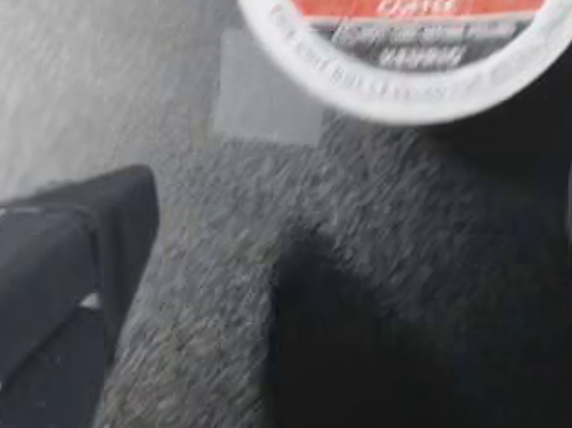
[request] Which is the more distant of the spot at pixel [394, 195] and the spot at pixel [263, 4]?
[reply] The spot at pixel [394, 195].
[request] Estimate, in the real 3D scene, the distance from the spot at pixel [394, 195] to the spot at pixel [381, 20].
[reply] About 4.3 cm.
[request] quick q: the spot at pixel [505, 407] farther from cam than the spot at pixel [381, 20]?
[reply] Yes.
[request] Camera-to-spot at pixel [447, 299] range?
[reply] About 18.5 cm.
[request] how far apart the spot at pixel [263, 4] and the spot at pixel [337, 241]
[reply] About 4.9 cm.
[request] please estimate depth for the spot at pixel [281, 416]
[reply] About 18.8 cm.
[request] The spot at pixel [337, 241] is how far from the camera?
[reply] About 18.8 cm.
